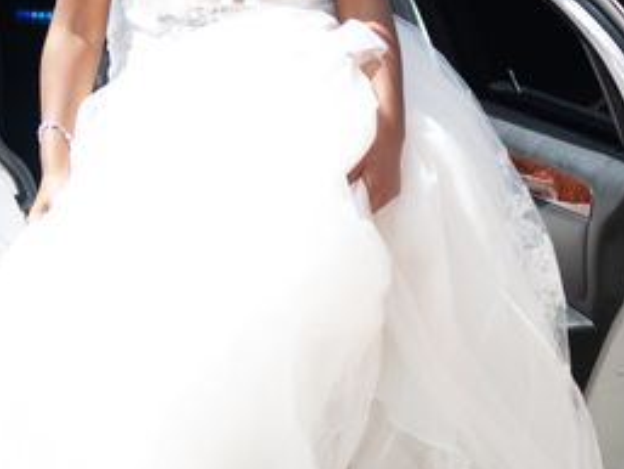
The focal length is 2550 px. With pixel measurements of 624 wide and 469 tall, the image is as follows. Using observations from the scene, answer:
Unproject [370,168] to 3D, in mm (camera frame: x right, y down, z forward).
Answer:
(94, -105, 4106)

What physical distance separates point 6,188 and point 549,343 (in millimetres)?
1075

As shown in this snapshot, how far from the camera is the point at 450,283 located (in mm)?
4145

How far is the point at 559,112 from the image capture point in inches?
208

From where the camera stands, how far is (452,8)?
554 cm

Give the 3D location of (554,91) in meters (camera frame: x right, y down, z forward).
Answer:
(0.51, -0.30, 5.38)

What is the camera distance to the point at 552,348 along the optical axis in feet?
14.0

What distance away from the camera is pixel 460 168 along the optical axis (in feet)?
13.8

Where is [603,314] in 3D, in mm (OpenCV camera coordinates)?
(554, 153, 4842)

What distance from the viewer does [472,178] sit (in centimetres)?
422

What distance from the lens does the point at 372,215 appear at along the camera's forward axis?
411 centimetres

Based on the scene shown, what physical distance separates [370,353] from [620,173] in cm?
102

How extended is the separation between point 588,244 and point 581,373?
264 mm

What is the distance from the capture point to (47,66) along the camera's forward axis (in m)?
4.21

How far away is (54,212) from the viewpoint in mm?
4051

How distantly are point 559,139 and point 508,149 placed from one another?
13cm
